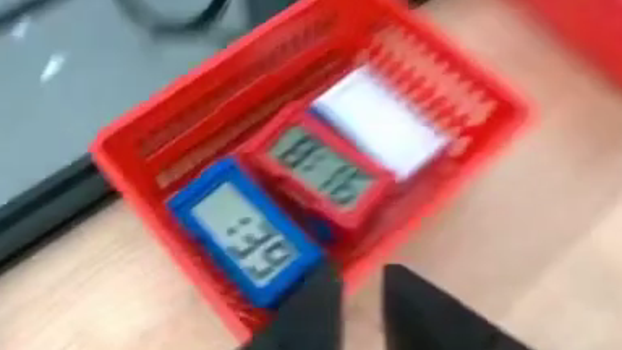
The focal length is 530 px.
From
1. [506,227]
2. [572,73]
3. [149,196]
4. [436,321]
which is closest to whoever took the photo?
[436,321]

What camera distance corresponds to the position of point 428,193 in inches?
8.92

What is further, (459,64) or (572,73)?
(572,73)

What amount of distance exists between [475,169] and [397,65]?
0.267 ft

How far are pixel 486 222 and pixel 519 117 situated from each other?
0.193 ft

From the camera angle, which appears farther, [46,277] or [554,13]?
[554,13]

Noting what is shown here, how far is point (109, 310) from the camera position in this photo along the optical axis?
230 millimetres

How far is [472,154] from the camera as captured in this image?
22.9 cm

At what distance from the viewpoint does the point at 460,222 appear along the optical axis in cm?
25.2

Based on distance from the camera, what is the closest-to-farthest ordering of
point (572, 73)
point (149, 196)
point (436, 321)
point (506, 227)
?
point (436, 321), point (149, 196), point (506, 227), point (572, 73)

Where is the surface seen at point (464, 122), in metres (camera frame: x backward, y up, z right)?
(-0.243, 0.024, 0.070)

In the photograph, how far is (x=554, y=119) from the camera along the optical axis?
280 mm

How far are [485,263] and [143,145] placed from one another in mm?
162

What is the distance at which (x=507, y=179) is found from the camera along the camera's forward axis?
263 mm

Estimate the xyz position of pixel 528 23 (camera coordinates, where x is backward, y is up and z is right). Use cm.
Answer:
(-31.1, 8.9, 12.8)

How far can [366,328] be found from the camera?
227 mm

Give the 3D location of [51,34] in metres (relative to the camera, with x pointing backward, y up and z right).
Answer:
(-1.059, 0.283, -0.525)

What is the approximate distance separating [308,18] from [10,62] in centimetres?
99.3

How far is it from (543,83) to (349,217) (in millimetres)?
152

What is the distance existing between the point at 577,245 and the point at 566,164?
44 millimetres

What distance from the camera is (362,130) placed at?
0.821ft

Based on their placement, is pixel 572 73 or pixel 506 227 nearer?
pixel 506 227

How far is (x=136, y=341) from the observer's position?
0.733 feet
